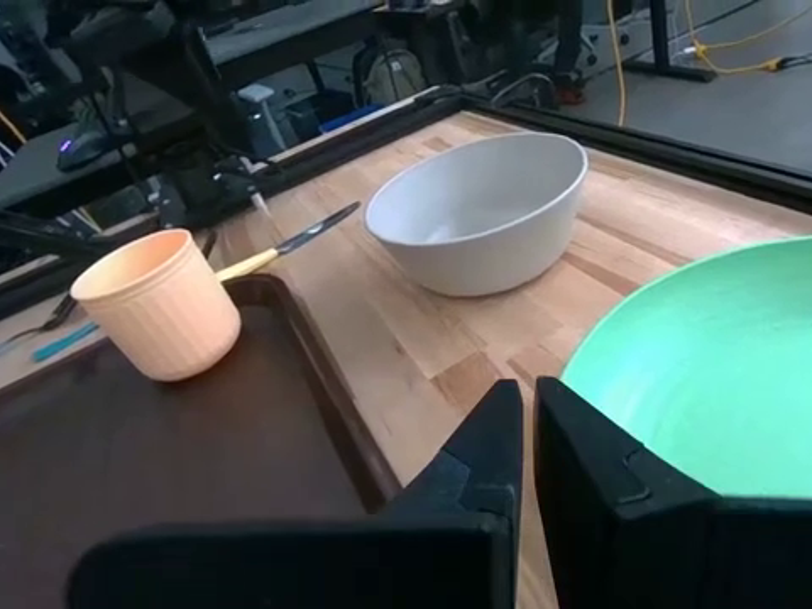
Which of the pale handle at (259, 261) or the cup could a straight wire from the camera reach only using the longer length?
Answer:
the pale handle
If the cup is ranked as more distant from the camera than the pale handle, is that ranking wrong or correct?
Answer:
wrong
